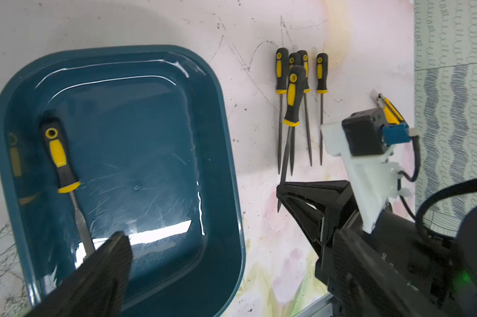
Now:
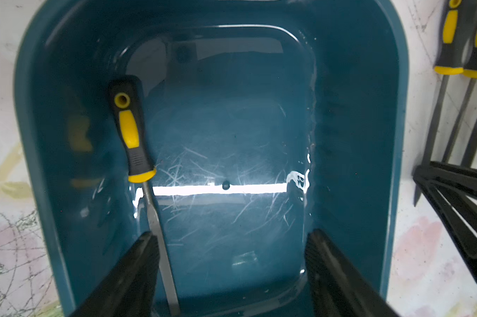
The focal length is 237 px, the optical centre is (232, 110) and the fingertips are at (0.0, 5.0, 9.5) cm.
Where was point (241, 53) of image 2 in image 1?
[136, 94]
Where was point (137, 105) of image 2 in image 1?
[63, 135]
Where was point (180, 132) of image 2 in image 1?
[97, 152]
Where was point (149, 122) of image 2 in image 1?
[72, 147]
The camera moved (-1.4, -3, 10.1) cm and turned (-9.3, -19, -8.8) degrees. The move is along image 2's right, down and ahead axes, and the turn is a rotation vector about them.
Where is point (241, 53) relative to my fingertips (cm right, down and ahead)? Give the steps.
Match in image 1: (136, 94)
Lens distortion: small
With the camera's turn undone = (136, 94) rotated by (9.3, 19, 8.8) degrees = (224, 49)
Shift in x = 224 − 241 = -17 px
Pixels from centre = 224 − 232 = -8 px
Depth = (focal length × move right − pixels from centre × move ahead) / shift = (237 × (-1.4) − (-8) × 10.1) / (-17) = (-331.8 − (-80.8)) / (-17) = -251 / (-17) = 14.8 cm
Right of the camera ≈ 0.6 cm
Down from the camera ≈ -3.3 cm
From the fingertips = (right, down, depth) − fingertips = (0.6, -3.3, 14.8) − (0.0, 5.0, 9.5) = (0.6, -8.3, 5.3) cm
Between the fingers? no
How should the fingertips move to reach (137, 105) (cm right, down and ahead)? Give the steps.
Match in image 1: (63, 135)
Lens distortion: small
With the camera's turn undone = (63, 135) rotated by (9.3, 19, 8.8) degrees = (163, 79)
Shift in x = 163 − 137 = 26 px
Pixels from centre = 163 − 232 = -69 px
Depth = (focal length × move right − pixels from centre × move ahead) / shift = (237 × (-1.4) − (-69) × 10.1) / 26 = (-331.8 − (-696.9)) / 26 = 365.1 / 26 = 14.0 cm
Right of the camera = (x − centre x) × depth / focal length = (137 − 232) × 14.0 / 237 = -5.6 cm
Down from the camera = (y − centre y) × depth / focal length = (105 − 110) × 14.0 / 237 = -0.3 cm
From the fingertips = (right, down, depth) − fingertips = (-5.6, -0.3, 14.0) − (0.0, 5.0, 9.5) = (-5.6, -5.3, 4.5) cm
Between the fingers? no
